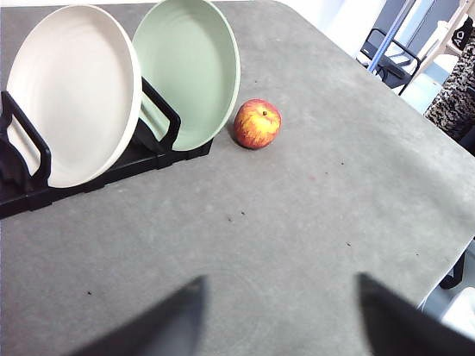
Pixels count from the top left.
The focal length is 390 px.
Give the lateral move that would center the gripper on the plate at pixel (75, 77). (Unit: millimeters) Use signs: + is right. -238
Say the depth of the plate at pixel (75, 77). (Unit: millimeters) 453
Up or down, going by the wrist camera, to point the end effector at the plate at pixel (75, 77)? up
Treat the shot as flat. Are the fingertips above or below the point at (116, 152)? below
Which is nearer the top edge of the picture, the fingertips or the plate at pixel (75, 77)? the plate at pixel (75, 77)
